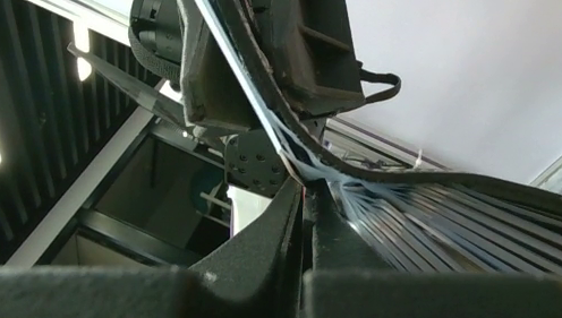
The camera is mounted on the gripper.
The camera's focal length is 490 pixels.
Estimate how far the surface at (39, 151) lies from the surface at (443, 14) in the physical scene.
361.4 cm
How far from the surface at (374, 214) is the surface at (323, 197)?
1.4 cm
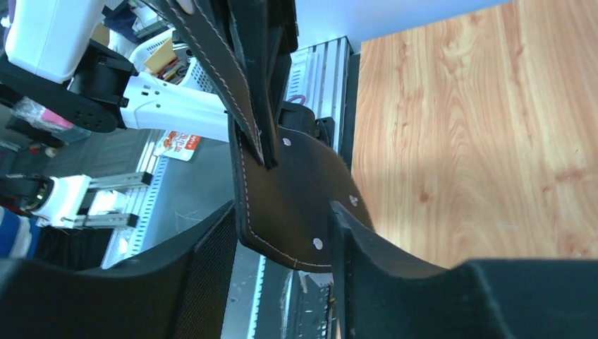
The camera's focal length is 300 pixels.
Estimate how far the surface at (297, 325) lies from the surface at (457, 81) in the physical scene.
45.5 cm
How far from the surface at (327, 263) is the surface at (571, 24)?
54.7 cm
